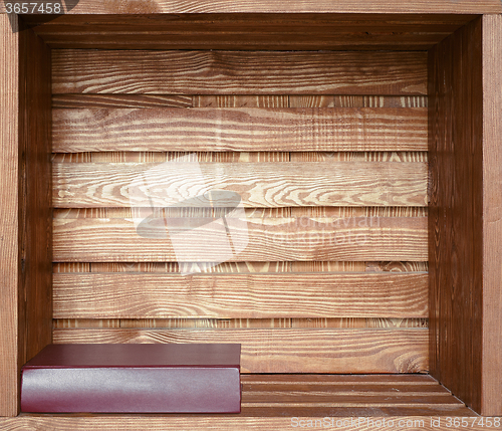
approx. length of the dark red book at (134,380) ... 24.0 cm
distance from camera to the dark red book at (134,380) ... 72.3 cm
